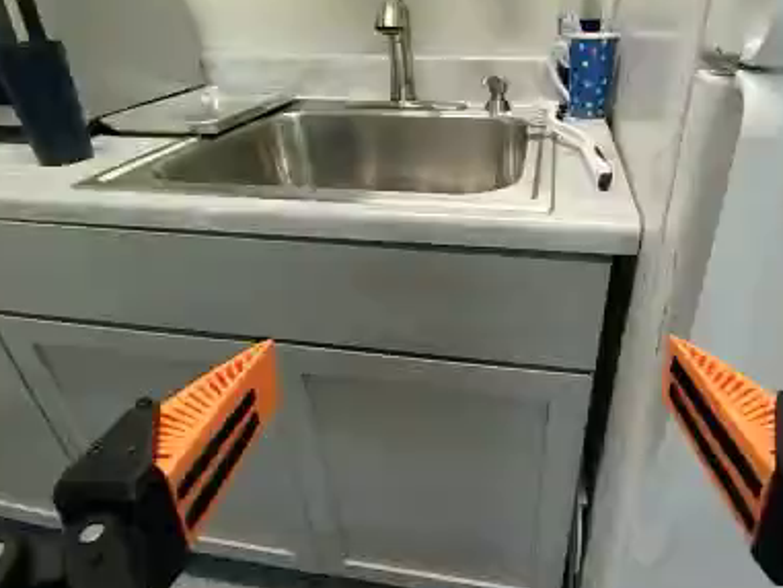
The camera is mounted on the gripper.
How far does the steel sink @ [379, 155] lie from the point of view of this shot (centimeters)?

The depth is 98.5 centimeters.

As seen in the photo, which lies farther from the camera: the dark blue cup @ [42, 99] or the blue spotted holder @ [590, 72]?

The blue spotted holder is the farther one.

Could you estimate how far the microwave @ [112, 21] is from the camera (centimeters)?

Close to 84.8 centimeters.

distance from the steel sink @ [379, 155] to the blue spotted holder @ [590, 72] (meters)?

Approximately 0.432 meters.

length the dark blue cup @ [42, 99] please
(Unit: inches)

It's about 6.5 inches long.

